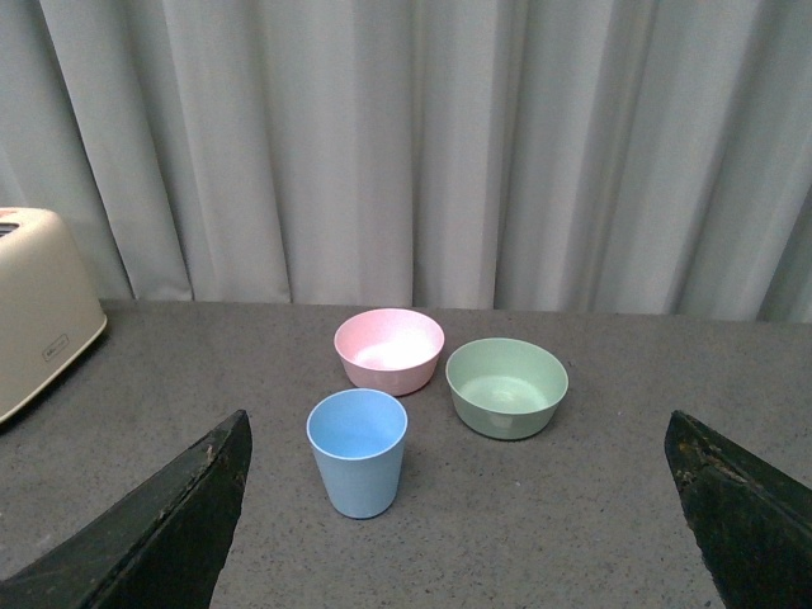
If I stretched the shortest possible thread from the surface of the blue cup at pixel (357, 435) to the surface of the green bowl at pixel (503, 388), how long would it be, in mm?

75 mm

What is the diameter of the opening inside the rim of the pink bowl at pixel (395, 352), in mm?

117 mm

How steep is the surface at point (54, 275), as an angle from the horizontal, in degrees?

89°

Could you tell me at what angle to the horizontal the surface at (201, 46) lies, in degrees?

84°

